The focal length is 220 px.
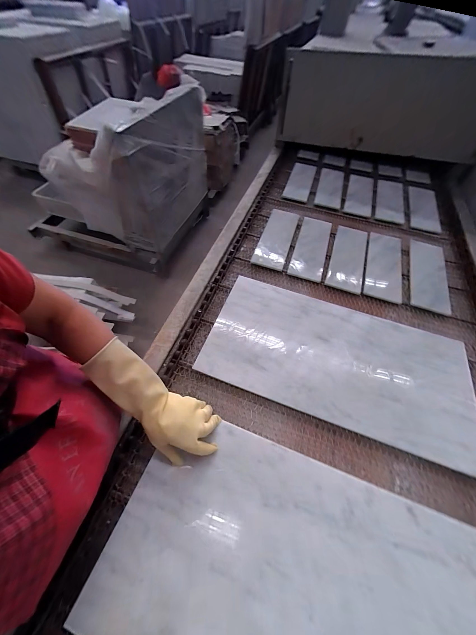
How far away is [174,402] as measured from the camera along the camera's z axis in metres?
0.395

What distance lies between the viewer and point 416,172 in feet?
3.583

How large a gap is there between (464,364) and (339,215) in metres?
0.639

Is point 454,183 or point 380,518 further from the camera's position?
point 454,183

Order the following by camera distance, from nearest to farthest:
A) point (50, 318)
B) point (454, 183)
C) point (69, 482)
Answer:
point (69, 482), point (50, 318), point (454, 183)

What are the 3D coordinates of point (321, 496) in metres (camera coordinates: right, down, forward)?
(0.148, 0.317, 0.390)

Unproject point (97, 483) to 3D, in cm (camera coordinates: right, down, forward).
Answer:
(-18.2, 21.5, 28.5)

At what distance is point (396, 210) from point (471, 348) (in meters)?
0.607

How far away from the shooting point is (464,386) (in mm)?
508

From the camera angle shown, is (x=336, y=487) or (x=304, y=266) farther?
(x=304, y=266)

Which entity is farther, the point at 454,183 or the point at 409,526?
the point at 454,183

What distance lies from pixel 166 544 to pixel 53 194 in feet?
6.833

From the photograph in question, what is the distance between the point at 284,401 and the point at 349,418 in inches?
5.42

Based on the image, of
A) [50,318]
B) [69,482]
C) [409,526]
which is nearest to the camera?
[69,482]

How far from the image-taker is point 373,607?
1.061 ft

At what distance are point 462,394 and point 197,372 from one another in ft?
1.995

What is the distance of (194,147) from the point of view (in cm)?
132.3

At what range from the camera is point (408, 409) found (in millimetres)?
474

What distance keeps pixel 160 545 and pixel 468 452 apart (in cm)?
59.5

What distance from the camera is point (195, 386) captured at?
0.501 metres

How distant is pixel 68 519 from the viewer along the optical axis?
0.792ft

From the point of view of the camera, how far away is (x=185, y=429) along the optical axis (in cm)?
37.5

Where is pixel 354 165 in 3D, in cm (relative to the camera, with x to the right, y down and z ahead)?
(57.4, -74.9, 108.6)
